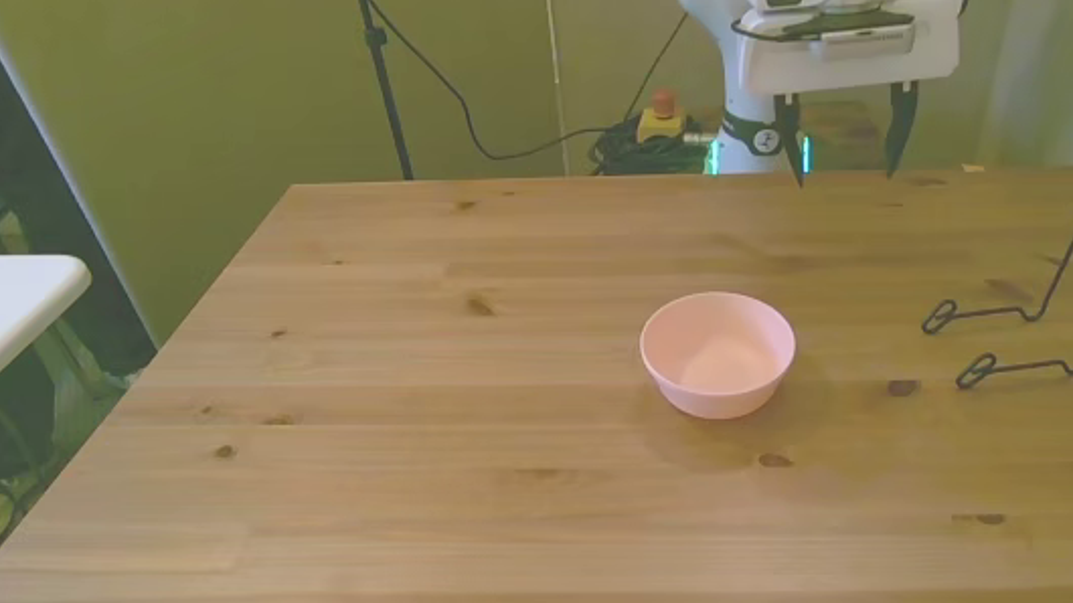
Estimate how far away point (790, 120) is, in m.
0.742
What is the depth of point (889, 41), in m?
0.702
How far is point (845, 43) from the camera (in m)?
0.705
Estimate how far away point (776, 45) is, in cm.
70.6
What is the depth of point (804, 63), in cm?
71.0
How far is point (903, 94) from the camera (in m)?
0.731
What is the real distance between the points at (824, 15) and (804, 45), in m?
0.031
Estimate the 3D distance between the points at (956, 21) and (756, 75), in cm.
17.7
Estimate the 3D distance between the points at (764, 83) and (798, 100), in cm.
3.9
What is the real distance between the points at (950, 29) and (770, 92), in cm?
16.3
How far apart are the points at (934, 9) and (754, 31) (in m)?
0.156
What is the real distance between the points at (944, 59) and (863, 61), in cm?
7.2
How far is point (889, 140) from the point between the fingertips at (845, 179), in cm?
5.5
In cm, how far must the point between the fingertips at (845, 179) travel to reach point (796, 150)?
6.3
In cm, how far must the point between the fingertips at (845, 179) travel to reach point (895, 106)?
8.6
